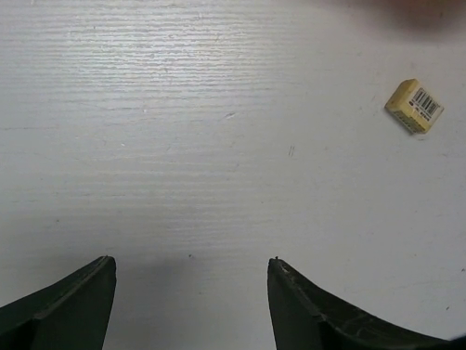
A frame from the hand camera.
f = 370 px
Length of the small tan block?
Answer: Looks like 35 millimeters.
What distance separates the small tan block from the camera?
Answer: Roughly 243 millimeters.
